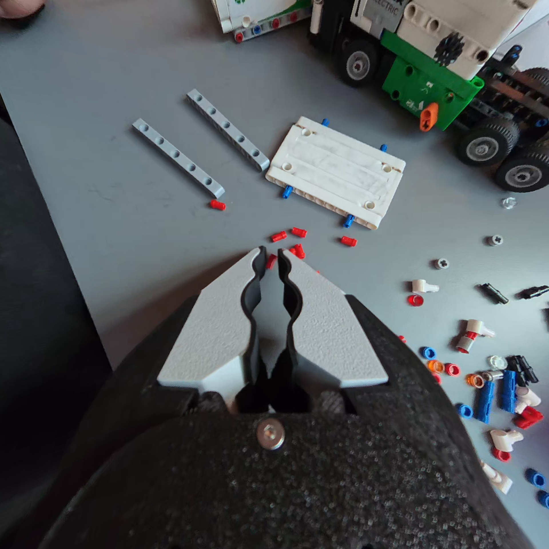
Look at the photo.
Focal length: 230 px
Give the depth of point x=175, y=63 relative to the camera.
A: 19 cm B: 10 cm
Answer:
A
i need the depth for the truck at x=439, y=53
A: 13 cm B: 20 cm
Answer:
A
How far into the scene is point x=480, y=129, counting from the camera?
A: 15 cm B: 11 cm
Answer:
A
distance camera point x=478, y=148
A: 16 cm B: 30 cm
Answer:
A
